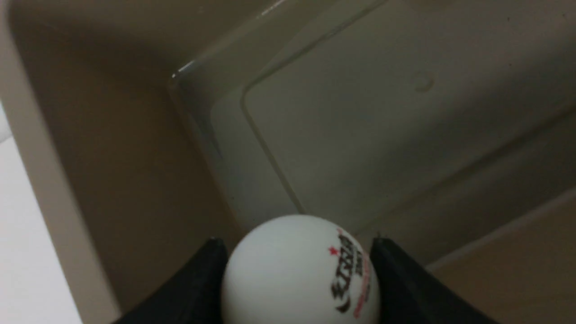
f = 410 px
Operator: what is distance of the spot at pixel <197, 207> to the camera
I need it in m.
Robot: Estimated at 0.196 meters.
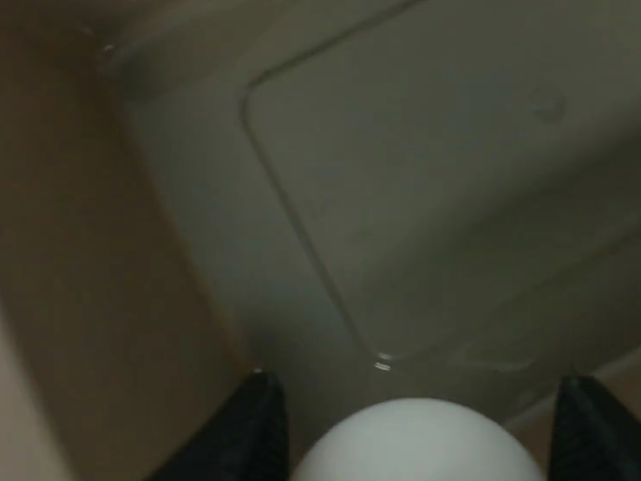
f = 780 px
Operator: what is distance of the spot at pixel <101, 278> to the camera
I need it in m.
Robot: Estimated at 0.187 meters.
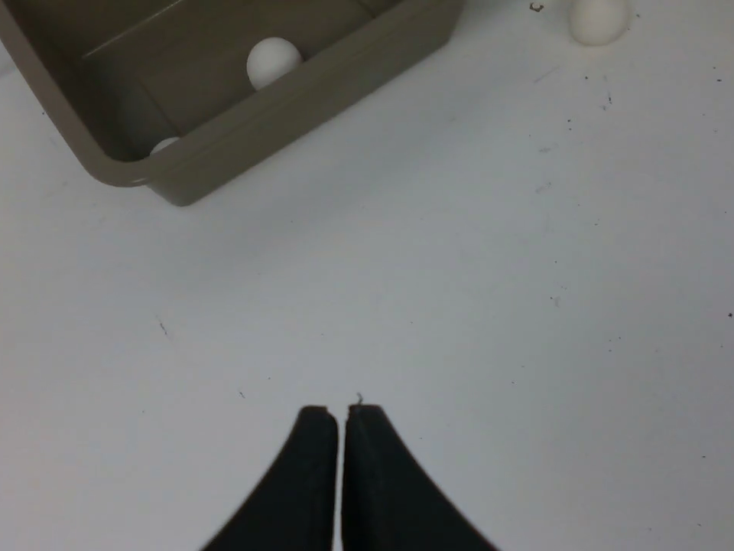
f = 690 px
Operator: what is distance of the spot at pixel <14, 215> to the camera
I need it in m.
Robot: Estimated at 0.465 meters.
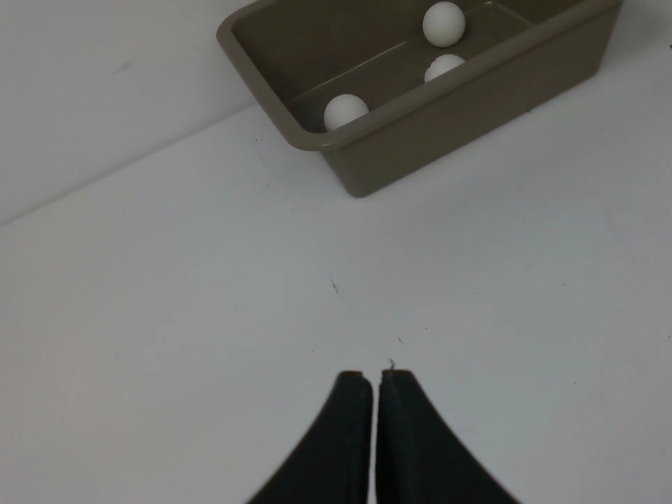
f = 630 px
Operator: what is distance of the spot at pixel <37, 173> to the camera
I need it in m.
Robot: Estimated at 0.592 meters.
